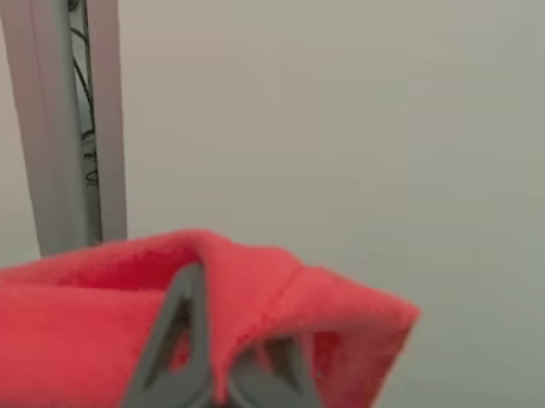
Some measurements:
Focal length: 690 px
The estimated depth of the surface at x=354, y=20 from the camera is 15.5 inches.
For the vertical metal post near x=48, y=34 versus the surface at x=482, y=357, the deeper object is the surface at x=482, y=357.
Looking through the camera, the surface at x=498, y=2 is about 15.1 inches away.
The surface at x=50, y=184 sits 18.1 inches from the camera.
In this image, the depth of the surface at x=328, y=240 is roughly 18.9 inches.
